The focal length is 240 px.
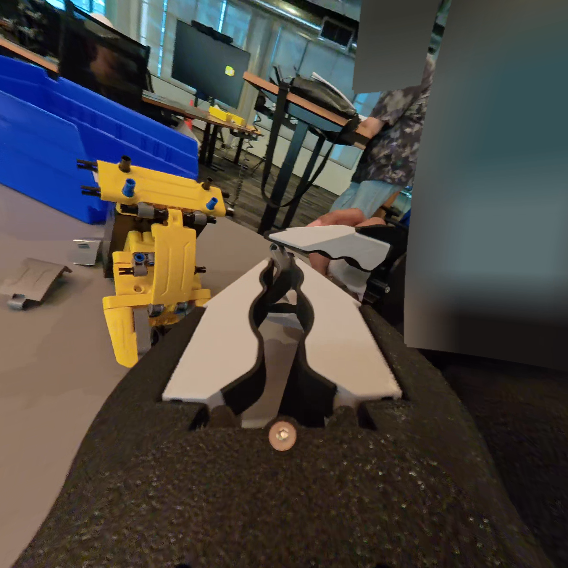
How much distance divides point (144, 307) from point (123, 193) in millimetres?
75

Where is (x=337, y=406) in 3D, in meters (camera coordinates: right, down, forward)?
(0.015, 0.035, 0.067)

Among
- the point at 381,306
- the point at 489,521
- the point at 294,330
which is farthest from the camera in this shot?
the point at 294,330

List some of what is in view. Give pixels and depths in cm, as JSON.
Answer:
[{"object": "patterned shirt", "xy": [396, 135], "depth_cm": 142.4}, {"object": "loose grey panel", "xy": [30, 281], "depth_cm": 17.2}, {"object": "yellow brick model", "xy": [159, 245], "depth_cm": 14.2}]

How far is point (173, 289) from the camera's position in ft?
0.515

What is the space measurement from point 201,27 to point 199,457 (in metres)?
7.051

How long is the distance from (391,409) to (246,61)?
654.4cm

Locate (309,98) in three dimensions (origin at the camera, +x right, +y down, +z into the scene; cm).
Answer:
(13.2, -95.9, 123.4)

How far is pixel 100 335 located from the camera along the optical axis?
0.579ft

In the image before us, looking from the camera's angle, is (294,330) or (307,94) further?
(307,94)

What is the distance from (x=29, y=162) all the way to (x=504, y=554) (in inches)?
15.83

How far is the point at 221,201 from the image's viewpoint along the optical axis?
174mm

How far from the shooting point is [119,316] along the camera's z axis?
0.152 meters

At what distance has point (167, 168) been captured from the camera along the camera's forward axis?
414 millimetres

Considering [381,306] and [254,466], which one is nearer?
[254,466]

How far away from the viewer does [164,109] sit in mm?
2297

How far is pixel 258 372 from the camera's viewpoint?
0.231 ft

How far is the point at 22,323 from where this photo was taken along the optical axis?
0.530ft
